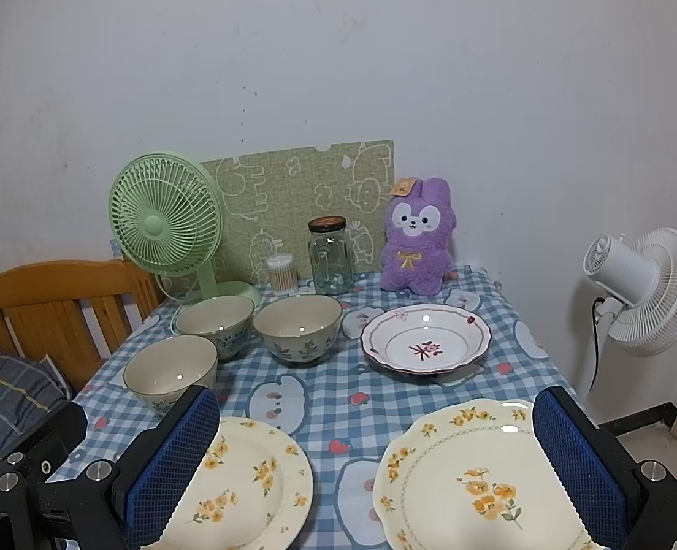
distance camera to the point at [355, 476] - 33 cm.
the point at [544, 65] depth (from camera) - 63 cm.
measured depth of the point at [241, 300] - 59 cm.
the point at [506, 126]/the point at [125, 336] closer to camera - The point at [506, 126].
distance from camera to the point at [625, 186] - 70 cm.
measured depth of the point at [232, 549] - 24 cm.
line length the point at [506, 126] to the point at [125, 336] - 103 cm.
